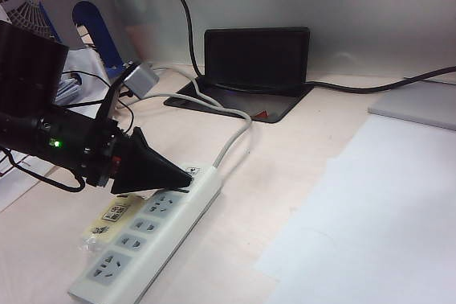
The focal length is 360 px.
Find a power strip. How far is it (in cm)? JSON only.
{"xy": [116, 281], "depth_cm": 33.2}
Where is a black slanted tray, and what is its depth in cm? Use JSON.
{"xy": [266, 59], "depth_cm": 61.0}
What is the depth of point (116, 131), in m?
0.373
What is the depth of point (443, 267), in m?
0.292
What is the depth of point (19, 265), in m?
0.446
